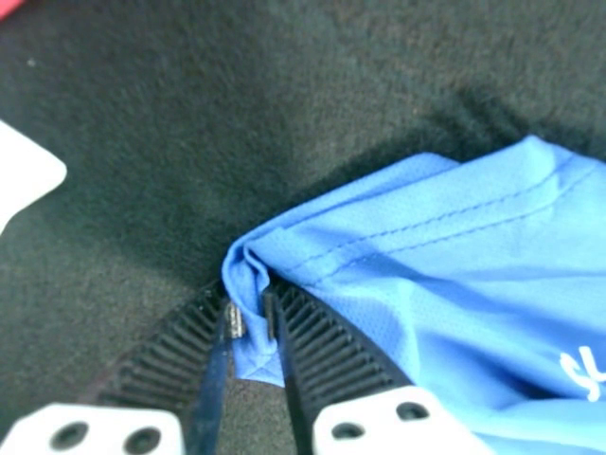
the blue shirt located at (x=445, y=285) range from camera - 136 mm
shallower of pixel (x=436, y=319) and pixel (x=166, y=337) - Pixel (x=166, y=337)
pixel (x=341, y=209) to the blue shirt located at (x=445, y=285) straight line - 42 mm
lens-to-pixel (x=383, y=318) distance - 135 mm
depth of pixel (x=488, y=282) - 134 mm
